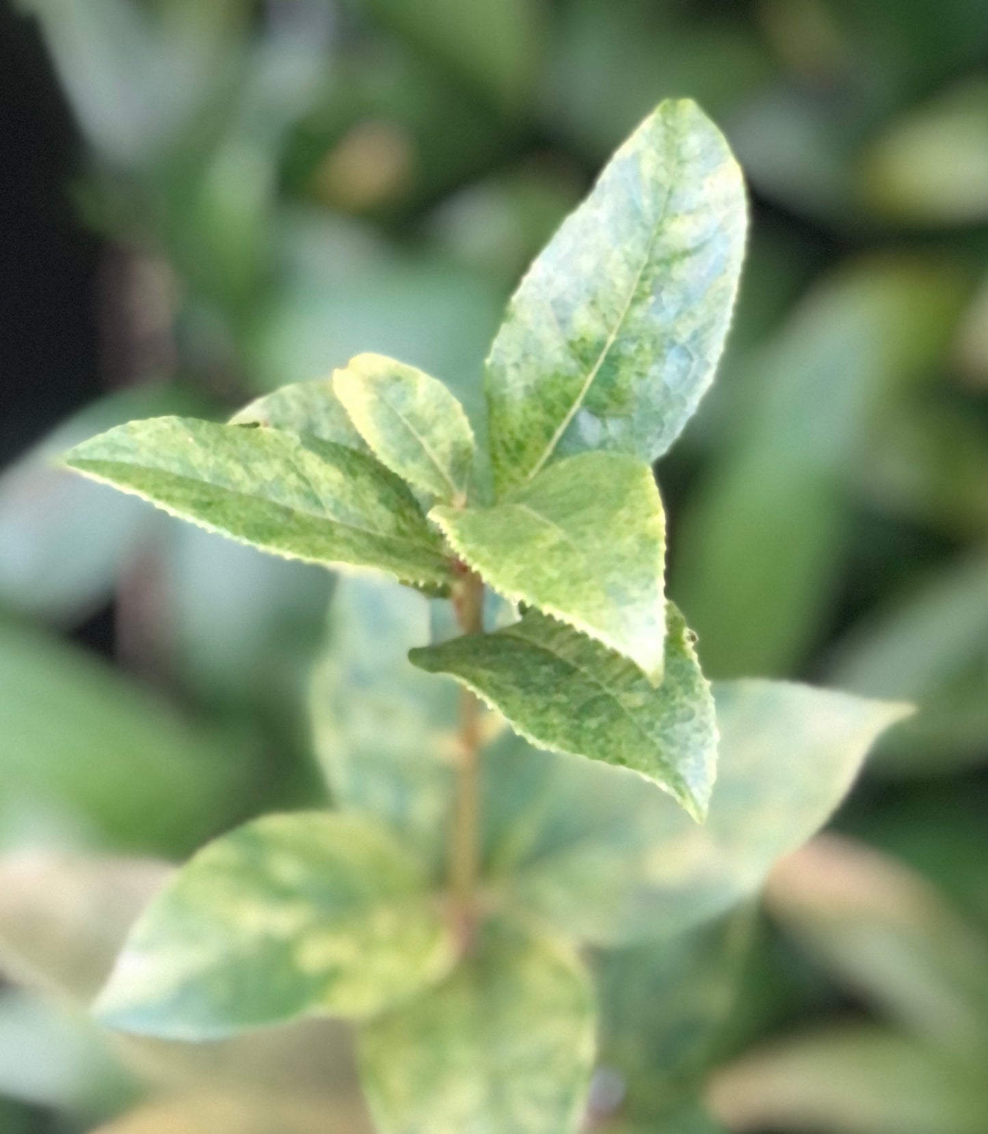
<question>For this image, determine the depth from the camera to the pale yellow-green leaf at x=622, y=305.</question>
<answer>21.1 centimetres</answer>
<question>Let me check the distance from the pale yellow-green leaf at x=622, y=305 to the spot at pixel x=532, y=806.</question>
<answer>10.1 centimetres</answer>
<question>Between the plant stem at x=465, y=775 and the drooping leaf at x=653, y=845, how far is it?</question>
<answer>3.4 centimetres</answer>
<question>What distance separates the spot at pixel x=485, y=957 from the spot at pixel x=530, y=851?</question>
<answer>2.0 centimetres</answer>
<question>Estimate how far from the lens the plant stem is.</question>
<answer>25.4 centimetres</answer>
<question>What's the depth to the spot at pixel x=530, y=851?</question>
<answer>28.4 centimetres</answer>
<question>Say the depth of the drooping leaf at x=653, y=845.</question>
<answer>27.0 centimetres</answer>
